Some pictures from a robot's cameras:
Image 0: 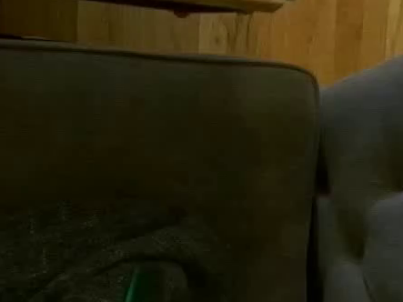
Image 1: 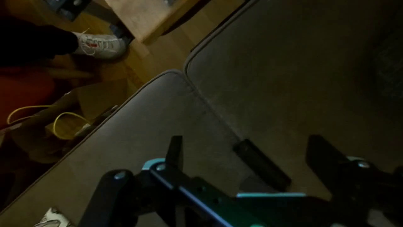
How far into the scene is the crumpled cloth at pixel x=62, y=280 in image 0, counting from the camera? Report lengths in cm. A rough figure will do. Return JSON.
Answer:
{"value_cm": 64}
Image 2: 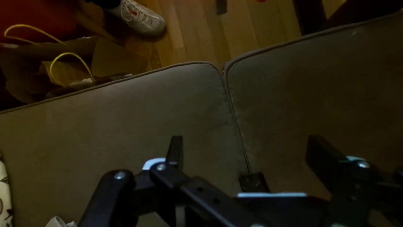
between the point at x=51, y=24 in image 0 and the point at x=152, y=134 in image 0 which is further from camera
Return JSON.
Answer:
{"value": "point at x=51, y=24 in image 0"}
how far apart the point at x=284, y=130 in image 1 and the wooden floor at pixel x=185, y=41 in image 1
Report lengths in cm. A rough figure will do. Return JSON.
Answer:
{"value_cm": 61}
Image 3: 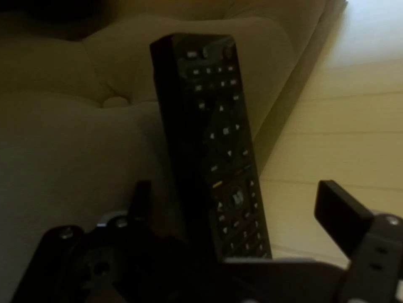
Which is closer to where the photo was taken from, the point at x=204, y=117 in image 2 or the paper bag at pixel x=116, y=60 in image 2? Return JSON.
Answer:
{"value": "point at x=204, y=117 in image 2"}
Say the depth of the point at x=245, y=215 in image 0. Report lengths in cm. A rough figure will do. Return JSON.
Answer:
{"value_cm": 85}
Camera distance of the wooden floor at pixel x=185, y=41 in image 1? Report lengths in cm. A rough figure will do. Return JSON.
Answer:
{"value_cm": 98}
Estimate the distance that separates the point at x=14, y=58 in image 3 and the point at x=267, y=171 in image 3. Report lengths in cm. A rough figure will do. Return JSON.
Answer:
{"value_cm": 29}
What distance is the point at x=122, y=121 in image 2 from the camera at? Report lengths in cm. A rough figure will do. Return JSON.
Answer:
{"value_cm": 50}
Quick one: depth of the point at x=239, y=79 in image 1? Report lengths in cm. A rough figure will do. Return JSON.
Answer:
{"value_cm": 55}
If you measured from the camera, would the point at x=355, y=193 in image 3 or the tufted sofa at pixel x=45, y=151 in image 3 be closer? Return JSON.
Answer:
{"value": "tufted sofa at pixel x=45, y=151 in image 3"}
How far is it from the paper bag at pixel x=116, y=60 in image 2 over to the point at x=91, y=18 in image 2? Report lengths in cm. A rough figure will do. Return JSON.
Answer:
{"value_cm": 33}
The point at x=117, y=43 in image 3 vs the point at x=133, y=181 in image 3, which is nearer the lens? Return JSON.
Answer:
{"value": "point at x=133, y=181 in image 3"}
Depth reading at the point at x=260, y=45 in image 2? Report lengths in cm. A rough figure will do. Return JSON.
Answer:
{"value_cm": 90}
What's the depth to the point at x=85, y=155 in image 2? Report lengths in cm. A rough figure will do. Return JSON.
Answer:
{"value_cm": 50}
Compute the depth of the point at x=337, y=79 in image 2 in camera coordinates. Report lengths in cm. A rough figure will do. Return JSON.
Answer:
{"value_cm": 45}
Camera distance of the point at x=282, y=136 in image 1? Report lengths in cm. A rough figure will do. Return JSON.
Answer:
{"value_cm": 55}
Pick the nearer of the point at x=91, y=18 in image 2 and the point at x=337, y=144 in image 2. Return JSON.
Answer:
{"value": "point at x=337, y=144 in image 2"}
